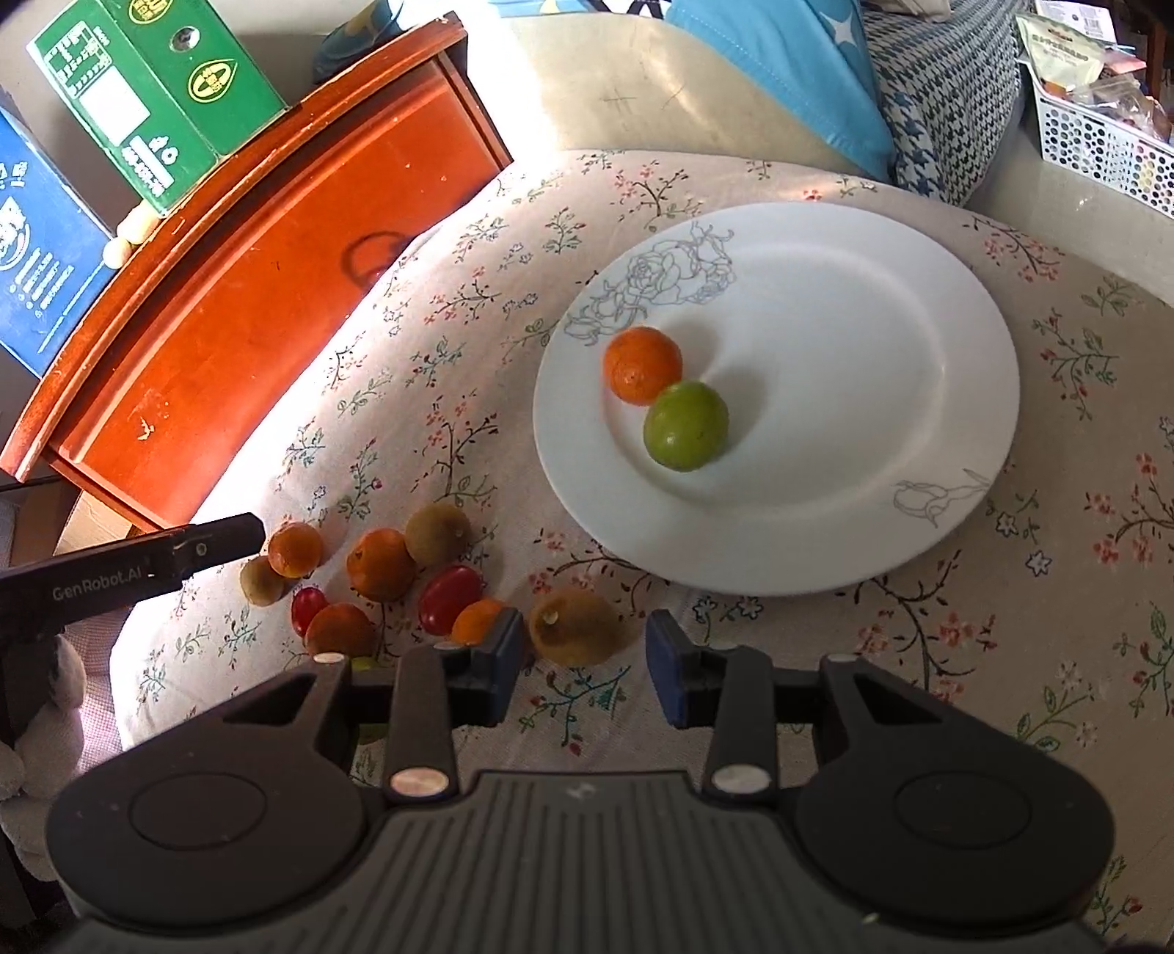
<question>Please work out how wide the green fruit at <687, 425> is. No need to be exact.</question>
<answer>3 cm</answer>
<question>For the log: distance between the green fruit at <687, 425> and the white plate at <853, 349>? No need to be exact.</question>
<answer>8 cm</answer>
